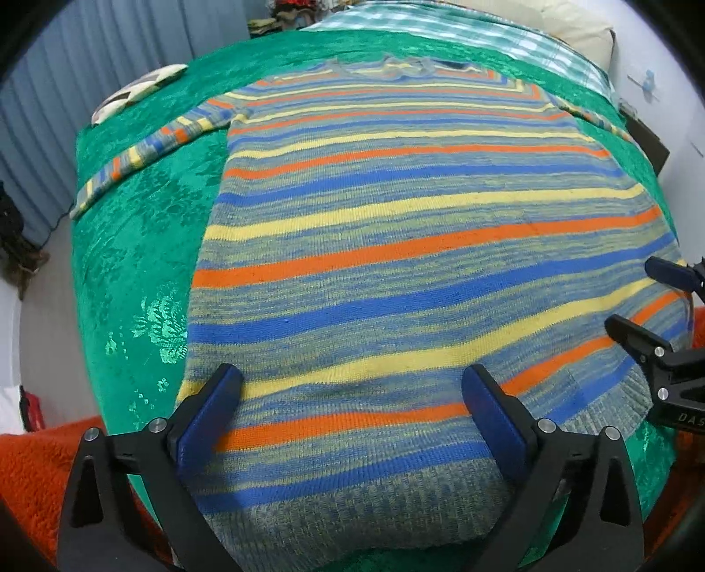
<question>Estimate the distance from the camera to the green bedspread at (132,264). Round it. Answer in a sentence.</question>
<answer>It's about 13 centimeters away.</answer>
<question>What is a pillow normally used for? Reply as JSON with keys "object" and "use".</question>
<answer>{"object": "pillow", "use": "supporting the head while resting or sleeping"}</answer>
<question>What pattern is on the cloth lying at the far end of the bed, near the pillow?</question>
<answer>It has a checked plaid pattern in green and white.</answer>
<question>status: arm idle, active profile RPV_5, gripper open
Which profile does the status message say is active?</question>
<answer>The active profile is RPV_5.</answer>
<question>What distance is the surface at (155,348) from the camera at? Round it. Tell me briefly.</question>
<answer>Looks like 10 centimeters.</answer>
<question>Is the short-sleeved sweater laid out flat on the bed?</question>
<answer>It's laid out on the bed, but its sleeves are long, not short.</answer>
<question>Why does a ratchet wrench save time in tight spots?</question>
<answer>It lets you swing the handle back without lifting the tool off the fastener.</answer>
